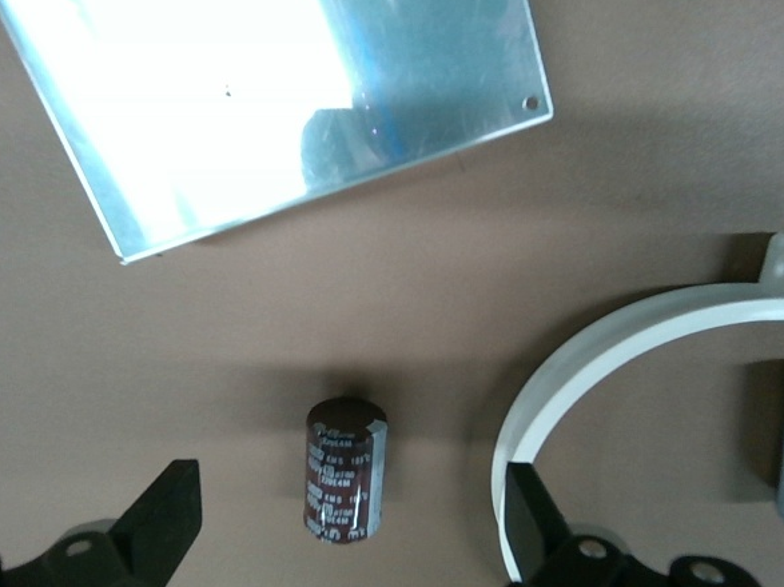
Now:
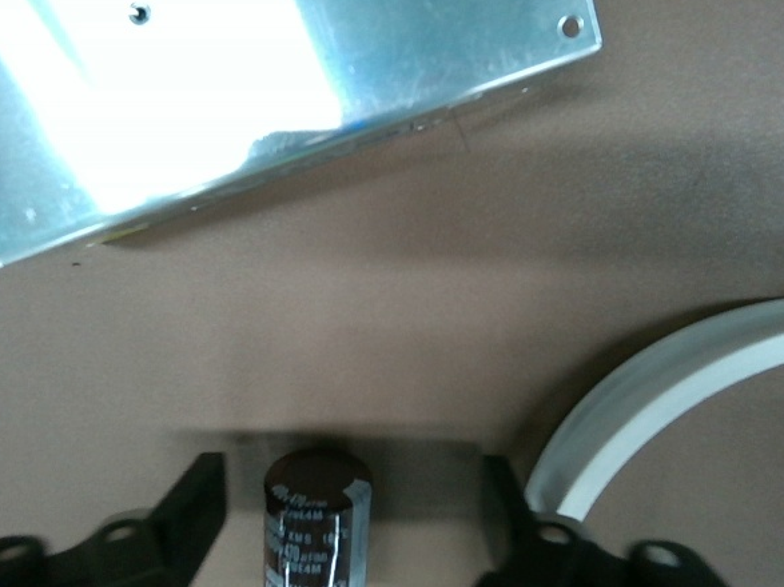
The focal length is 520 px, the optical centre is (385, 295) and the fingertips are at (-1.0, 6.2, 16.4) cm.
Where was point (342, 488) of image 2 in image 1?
[365, 425]
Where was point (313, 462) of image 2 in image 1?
[343, 406]
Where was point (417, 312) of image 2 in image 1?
[423, 294]
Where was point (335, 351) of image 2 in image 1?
[360, 322]
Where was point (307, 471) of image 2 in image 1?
[340, 413]
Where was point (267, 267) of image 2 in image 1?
[307, 258]
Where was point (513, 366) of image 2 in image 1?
[496, 334]
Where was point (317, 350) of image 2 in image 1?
[345, 321]
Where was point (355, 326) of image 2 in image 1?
[375, 304]
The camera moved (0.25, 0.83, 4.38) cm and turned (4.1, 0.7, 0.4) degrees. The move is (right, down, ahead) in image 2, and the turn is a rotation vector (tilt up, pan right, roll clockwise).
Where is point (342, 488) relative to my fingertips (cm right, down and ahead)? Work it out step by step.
Same point in image 1: (365, 425)
Lens distortion: small
Without the rotation = (365, 425) rotated by (-4.1, -0.7, -0.4) degrees = (359, 466)
Shift in y = 466 - 488 = -22 px
Pixels from centre = 466 - 295 = 171 px
Depth = (focal length * move down - pixels from centre * move ahead) / shift = (520 * 0.83 - 171 * 4.38) / (-22) = (431.6 - 748.98) / (-22) = -317.38 / (-22) = 14.4 cm
Right of the camera = (x - centre x) * depth / focal length = (342 - 385) * 14.4 / 520 = -1.2 cm
Down from the camera = (y - centre y) * depth / focal length = (488 - 295) * 14.4 / 520 = 5.3 cm
From the fingertips = (right, down, depth) - fingertips = (-1.2, 5.3, 14.4) - (-1.0, 6.2, 16.4) = (-0.2, -0.9, -2.0) cm
Between the fingers? maybe
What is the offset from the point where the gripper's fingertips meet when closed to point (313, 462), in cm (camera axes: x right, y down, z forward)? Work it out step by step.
Same point in image 1: (343, 406)
Lens distortion: small
Without the rotation = (343, 406) rotated by (-4.1, -0.7, -0.4) degrees = (337, 446)
Shift in x = 337 - 313 = 24 px
Pixels from centre = 337 - 385 = -48 px
Depth = (focal length * move right - pixels from centre * move ahead) / shift = (520 * 0.25 - (-48) * 4.38) / 24 = (130 - (-210.24)) / 24 = 340.24 / 24 = 14.2 cm
Right of the camera = (x - centre x) * depth / focal length = (313 - 385) * 14.2 / 520 = -2.0 cm
Down from the camera = (y - centre y) * depth / focal length = (462 - 295) * 14.2 / 520 = 4.6 cm
From the fingertips = (right, down, depth) - fingertips = (-2.0, 4.6, 14.2) - (-1.0, 6.2, 16.4) = (-1.0, -1.6, -2.2) cm
Between the fingers? no
